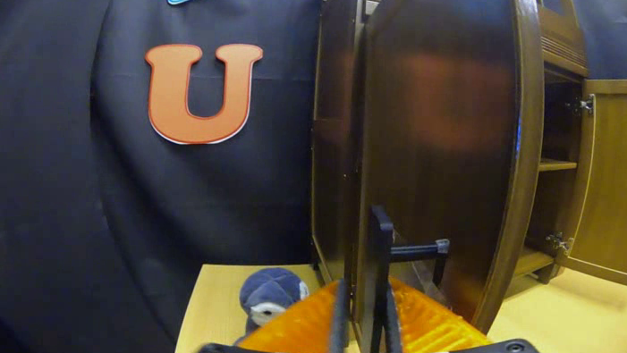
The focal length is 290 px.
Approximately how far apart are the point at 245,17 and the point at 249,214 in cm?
59.5

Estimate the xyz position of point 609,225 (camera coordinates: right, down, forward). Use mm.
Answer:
(581, 135, 334)

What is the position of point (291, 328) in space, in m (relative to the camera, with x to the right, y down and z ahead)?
(-0.011, 0.066, 0.096)

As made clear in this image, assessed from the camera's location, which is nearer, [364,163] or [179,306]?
[364,163]

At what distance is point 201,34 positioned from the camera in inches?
24.43

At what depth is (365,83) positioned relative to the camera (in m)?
0.296

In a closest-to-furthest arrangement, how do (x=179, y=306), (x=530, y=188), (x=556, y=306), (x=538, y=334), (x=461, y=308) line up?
(x=530, y=188)
(x=461, y=308)
(x=538, y=334)
(x=556, y=306)
(x=179, y=306)

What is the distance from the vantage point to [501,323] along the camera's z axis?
41.4 centimetres

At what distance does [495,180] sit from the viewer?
94 mm

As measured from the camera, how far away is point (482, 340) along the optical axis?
69 mm

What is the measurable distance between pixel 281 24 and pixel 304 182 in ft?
1.603

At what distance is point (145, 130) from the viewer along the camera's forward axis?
634mm

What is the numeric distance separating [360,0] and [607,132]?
21.61 inches

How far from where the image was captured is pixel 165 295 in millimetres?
743

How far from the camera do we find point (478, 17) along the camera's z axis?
0.091 meters

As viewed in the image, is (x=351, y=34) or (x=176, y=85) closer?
(x=351, y=34)

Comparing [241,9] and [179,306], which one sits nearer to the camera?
[241,9]

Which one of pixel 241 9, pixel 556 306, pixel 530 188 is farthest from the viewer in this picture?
pixel 241 9

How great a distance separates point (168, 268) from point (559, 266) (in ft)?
3.476

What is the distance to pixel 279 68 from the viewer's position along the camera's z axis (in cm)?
68.7

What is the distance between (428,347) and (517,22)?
0.440ft

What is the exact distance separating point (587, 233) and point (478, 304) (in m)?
0.588

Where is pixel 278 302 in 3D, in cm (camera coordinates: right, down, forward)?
(-4.9, 17.4, 31.9)
